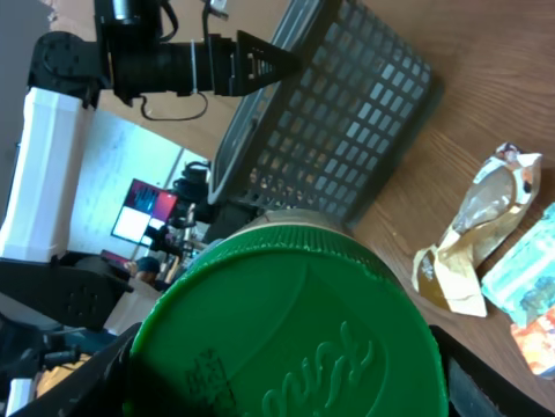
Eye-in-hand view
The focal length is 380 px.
Is the gap between the camera and point [522, 138] smaller than 80cm?
Answer:
yes
What is the distance between the camera and point [22, 183] (cm)? A rough figure will do. Number only.
Answer:
41
what is distance of point [250, 350] to the camera
(Unit: cm) A rough figure will do. Number only.
Answer:
7
From the camera's point of view, which is nearer: point [212, 319] or point [526, 338]?
Answer:
point [212, 319]
What's the distance between point [526, 338] and point [212, 319] (cm)? A rough figure will do. Number only.
Answer:
36
Give me the direct distance from point [522, 138] to point [193, 388]. (Unit: cm) A rough figure will do. Number only.
Answer:
52
